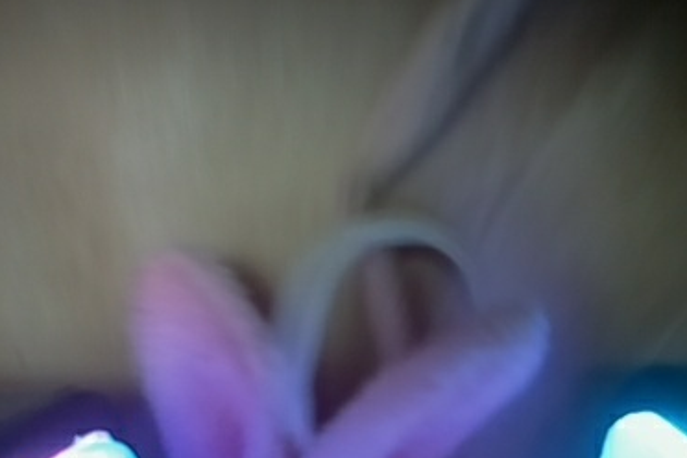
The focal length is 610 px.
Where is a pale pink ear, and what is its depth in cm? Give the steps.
Position in the image: (202, 346)
Endpoints: (147, 396), (273, 367)
Size in pixels = √((273 - 147)² + (396 - 367)²) = 129 px
True size ≈ 1.6 cm
Distance = focal length × true size / size in pixels = 610 × 1.6 / 129 = 7.6 cm
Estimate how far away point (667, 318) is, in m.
0.074
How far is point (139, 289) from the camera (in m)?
0.072
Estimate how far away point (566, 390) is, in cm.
7.4
